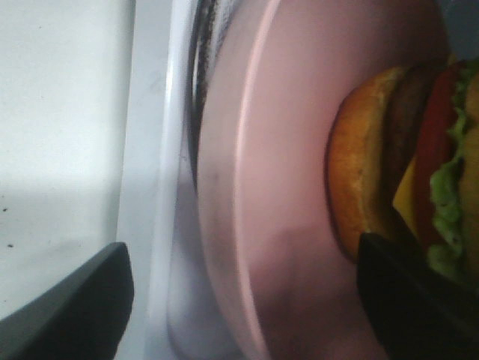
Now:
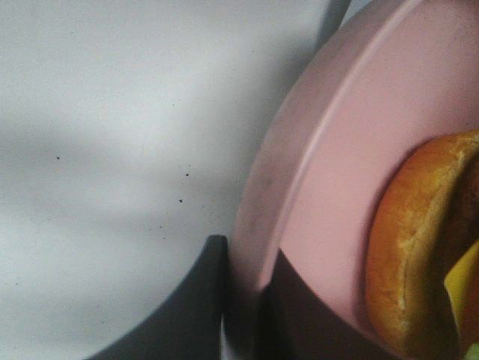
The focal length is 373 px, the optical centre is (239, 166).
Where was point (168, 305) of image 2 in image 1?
on the gripper
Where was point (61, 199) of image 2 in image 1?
out of view
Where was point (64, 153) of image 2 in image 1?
out of view
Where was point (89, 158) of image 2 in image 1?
out of view
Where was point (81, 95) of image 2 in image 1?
out of view
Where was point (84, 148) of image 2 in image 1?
out of view
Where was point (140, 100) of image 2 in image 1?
out of view
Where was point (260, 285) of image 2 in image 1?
moved
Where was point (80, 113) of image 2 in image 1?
out of view
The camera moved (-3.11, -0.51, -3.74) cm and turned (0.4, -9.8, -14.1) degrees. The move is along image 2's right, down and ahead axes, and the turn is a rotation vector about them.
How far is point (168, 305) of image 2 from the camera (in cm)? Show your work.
In image 1: it moves with the camera, so can't triangulate
Depth by eye: about 7.8 cm
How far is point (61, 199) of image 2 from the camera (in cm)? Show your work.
In image 1: out of view, so can't triangulate
Depth by eye: about 15.4 cm
